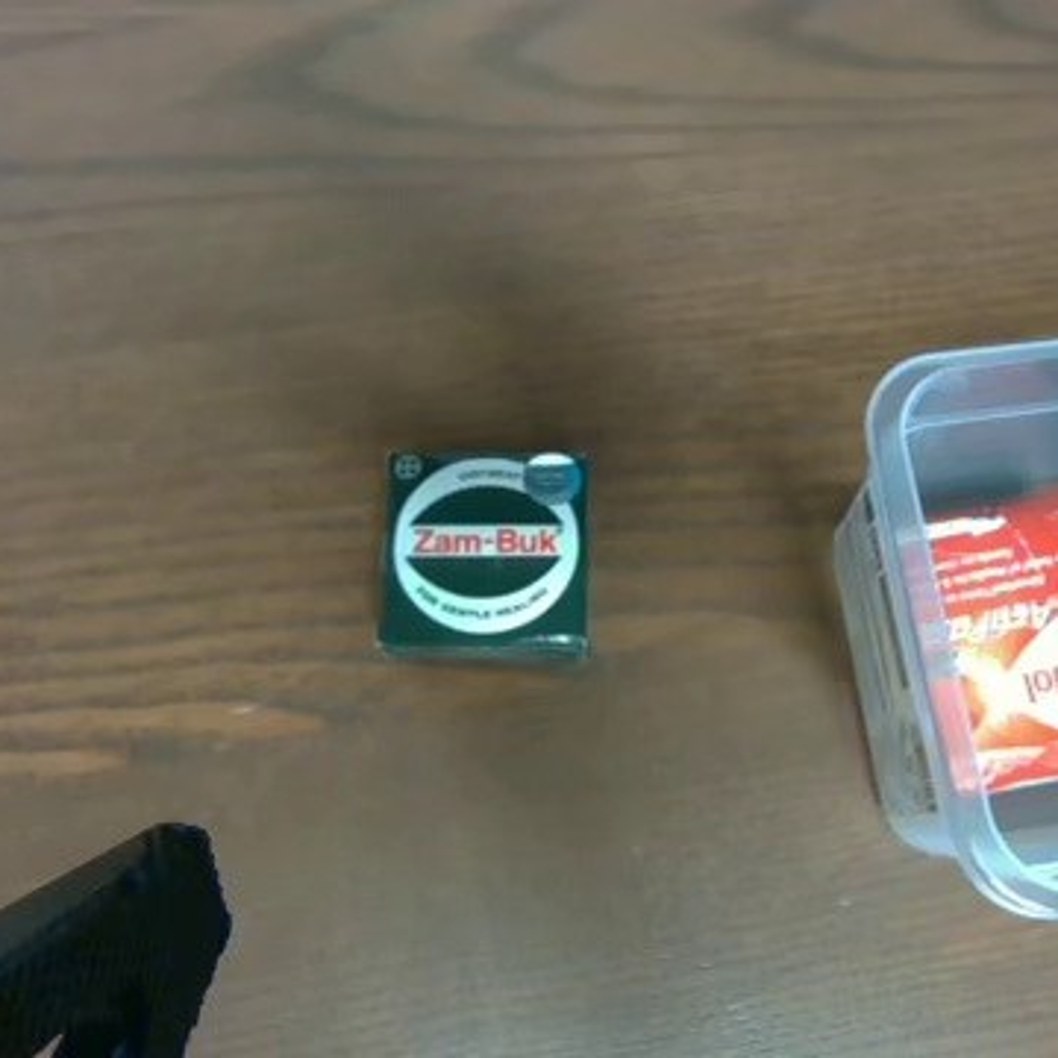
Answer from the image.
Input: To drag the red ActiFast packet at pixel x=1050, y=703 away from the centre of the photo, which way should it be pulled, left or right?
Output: right
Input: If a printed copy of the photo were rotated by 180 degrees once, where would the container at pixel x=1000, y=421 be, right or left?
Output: left
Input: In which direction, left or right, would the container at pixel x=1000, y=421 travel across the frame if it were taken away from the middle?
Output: right
